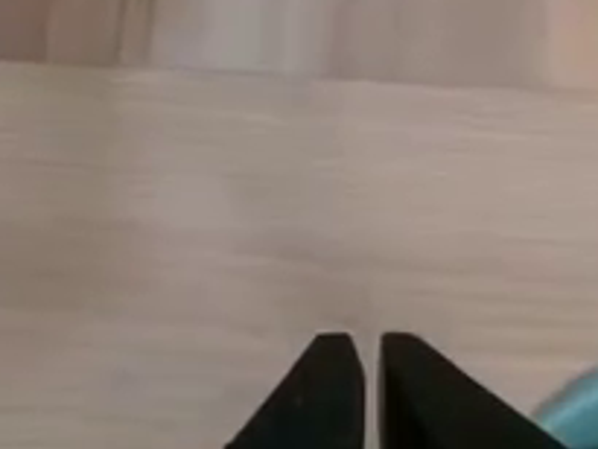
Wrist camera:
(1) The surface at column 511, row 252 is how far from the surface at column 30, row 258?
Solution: Approx. 0.111 m
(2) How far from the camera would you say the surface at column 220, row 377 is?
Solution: Approx. 0.207 m
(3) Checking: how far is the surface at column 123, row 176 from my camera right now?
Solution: Approx. 0.223 m
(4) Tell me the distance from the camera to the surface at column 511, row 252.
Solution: Approx. 0.222 m
